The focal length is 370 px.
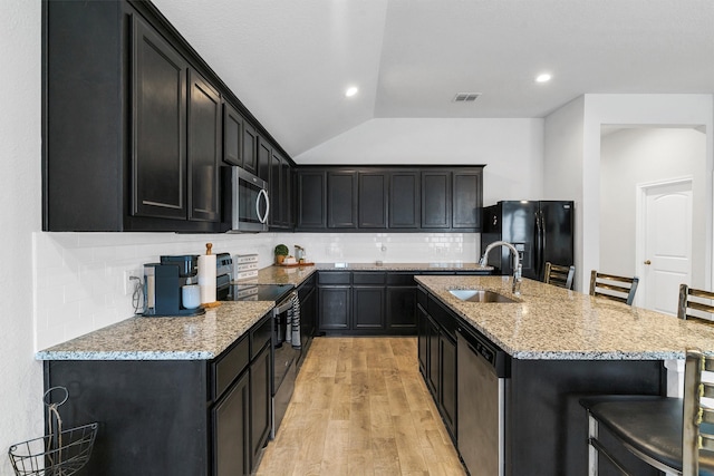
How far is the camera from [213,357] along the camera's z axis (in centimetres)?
138

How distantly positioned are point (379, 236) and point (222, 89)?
10.8 feet

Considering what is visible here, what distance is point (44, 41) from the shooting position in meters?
1.40

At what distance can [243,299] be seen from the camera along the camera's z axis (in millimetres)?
2416

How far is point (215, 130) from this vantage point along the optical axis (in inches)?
90.0

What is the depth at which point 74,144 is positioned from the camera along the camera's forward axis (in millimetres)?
1395

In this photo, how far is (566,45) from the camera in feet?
10.7

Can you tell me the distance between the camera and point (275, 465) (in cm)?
213

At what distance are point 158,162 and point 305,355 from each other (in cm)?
277

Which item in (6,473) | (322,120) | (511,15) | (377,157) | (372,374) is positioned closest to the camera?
(6,473)

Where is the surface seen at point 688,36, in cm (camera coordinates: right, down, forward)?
(283, -172, 313)

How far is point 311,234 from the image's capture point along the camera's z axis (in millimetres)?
5289

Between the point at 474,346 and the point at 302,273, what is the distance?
2.59 metres

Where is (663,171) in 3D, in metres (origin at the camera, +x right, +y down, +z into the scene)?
(4.41, -0.96, 5.29)

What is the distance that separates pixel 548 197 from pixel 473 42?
2822mm

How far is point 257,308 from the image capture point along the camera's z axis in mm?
2135

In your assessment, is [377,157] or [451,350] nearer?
[451,350]

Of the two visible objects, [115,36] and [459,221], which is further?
[459,221]

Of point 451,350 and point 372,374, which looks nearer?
point 451,350

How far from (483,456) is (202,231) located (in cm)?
185

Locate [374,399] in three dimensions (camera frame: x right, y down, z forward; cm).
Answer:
(14, 129, 293)

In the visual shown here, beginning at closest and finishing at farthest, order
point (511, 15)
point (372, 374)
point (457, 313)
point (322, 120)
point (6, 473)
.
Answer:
point (6, 473)
point (457, 313)
point (511, 15)
point (372, 374)
point (322, 120)

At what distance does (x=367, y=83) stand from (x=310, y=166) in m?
1.52
